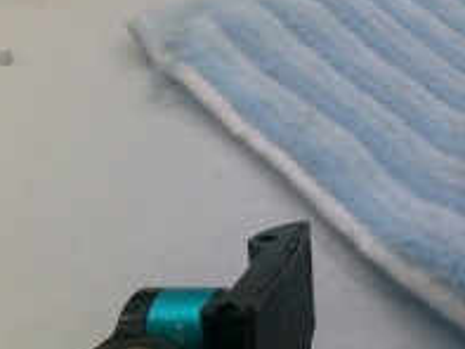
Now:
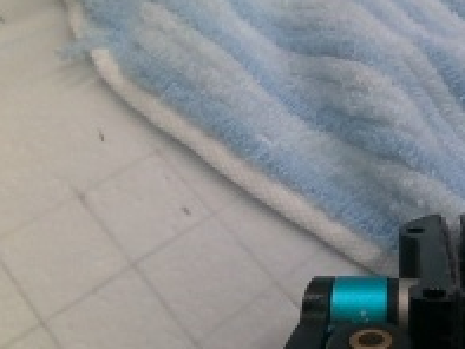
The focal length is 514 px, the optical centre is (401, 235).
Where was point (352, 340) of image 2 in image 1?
on the gripper
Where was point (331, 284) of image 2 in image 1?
on the gripper
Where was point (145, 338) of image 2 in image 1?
out of view
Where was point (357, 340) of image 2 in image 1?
on the gripper
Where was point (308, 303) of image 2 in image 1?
on the gripper
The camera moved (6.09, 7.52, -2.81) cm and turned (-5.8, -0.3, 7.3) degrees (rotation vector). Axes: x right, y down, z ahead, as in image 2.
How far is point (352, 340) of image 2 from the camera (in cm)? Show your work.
In image 1: it moves with the camera, so can't triangulate
Depth by eye ~ 6.8 cm
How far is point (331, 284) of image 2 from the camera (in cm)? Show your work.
In image 1: it moves with the camera, so can't triangulate
Depth by eye ~ 8.3 cm
